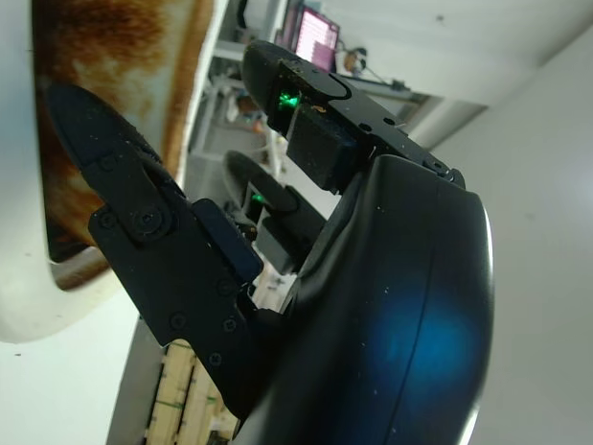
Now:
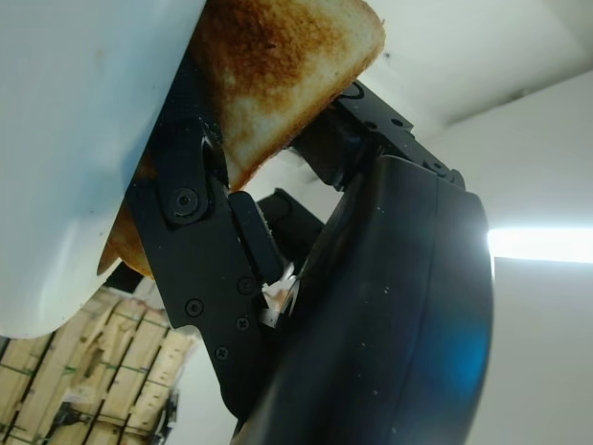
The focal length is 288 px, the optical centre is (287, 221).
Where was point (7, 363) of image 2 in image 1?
[161, 399]
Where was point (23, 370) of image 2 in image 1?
[174, 404]
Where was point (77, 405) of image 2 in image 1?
[223, 432]
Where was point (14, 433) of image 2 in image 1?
out of view
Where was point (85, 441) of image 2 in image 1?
out of view
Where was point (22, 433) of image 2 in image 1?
out of view
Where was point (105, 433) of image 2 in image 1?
out of view
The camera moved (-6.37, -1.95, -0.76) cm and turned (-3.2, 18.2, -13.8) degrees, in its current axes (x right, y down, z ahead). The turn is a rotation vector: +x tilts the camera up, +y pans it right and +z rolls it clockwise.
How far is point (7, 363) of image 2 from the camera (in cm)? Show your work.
In image 1: (161, 399)
Lens distortion: too large to triangulate
Depth by eye: about 193.4 cm
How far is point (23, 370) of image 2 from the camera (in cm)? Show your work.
In image 1: (174, 404)
Lens distortion: too large to triangulate
Depth by eye: about 198.2 cm
